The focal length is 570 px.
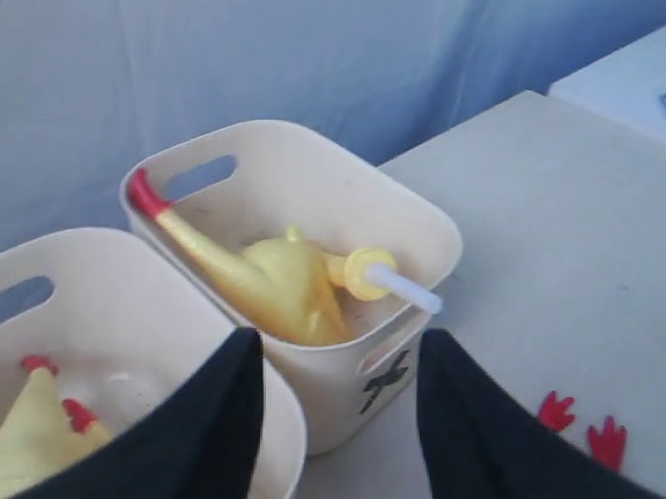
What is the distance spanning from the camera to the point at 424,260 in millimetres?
448

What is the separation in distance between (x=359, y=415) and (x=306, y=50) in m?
0.44

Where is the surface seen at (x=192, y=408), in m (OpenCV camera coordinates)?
(-0.021, 0.023, 0.086)

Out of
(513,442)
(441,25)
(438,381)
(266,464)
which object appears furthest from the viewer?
(441,25)

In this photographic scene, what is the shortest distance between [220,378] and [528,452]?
4.8cm

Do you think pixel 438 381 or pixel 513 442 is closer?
pixel 513 442

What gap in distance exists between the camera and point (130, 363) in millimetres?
476

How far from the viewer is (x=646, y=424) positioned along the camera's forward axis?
0.47 metres

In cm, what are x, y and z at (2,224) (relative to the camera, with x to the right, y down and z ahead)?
(-32.0, -2.5, 56.0)

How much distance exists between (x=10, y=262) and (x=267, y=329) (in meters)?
0.18

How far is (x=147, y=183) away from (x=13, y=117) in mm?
175

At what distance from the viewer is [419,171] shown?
72.8cm

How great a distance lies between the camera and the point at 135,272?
40.7 cm

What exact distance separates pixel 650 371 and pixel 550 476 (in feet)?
1.70

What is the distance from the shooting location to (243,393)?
98 millimetres

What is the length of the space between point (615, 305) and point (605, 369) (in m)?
0.09

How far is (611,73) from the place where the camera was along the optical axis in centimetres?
93.1

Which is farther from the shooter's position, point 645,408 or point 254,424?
point 645,408

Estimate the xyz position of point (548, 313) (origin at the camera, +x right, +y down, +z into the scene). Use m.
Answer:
(0.209, 0.062, 0.558)

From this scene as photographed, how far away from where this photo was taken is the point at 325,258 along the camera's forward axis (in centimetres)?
48.7

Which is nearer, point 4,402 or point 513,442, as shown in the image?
point 513,442

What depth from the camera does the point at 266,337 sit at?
13.34 inches

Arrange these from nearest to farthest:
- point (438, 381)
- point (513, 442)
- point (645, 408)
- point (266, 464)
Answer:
point (513, 442)
point (438, 381)
point (266, 464)
point (645, 408)
